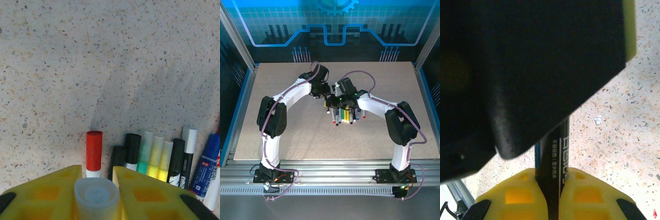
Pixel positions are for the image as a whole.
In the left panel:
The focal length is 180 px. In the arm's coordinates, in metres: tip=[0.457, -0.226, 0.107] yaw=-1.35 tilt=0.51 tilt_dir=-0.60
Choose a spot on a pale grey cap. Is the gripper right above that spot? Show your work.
Pale grey cap: at (96, 196)
Where the gripper would land: (62, 133)
Offset right in the image ≈ -0.011 m, ignoring height (the point only appears right of the landing spot because of the viewpoint)
Offset up in the image ≈ 0.007 m, ignoring height (the point only appears below the landing spot because of the viewpoint)
Image right, in the arm's axes = (cos(yaw), sin(yaw)) = (cos(-1.35), sin(-1.35)) = (0.219, -0.976)
Image up, in the arm's axes = (-sin(yaw), cos(yaw)) = (0.976, 0.219)
Move = offset right · image right + offset up · image up = -0.011 · (0.219, -0.976) + 0.007 · (0.976, 0.219) = (0.004, 0.012) m
Target = tip + move = (0.457, -0.226) + (0.004, 0.012) = (0.461, -0.214) m
Length of the move = √(0.004² + 0.012²) = 0.013 m
Lined up (within 0.02 m)? 0.013 < 0.02, so yes
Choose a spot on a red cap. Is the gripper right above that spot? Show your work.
Red cap: at (94, 150)
Where the gripper would land: (62, 133)
Offset right in the image ≈ 0.028 m
Offset up in the image ≈ -0.017 m
Image right, in the arm's axes = (cos(yaw), sin(yaw)) = (cos(-1.35), sin(-1.35)) = (0.219, -0.976)
Image up, in the arm's axes = (-sin(yaw), cos(yaw)) = (0.976, 0.219)
Move = offset right · image right + offset up · image up = 0.028 · (0.219, -0.976) + (-0.017) · (0.976, 0.219) = (-0.010, -0.031) m
Target = tip + move = (0.457, -0.226) + (-0.010, -0.031) = (0.447, -0.257) m
Length of the move = √((-0.010)² + (-0.031)²) = 0.033 m
Lined up (within 0.02 m)? 0.033 ≥ 0.02, so no
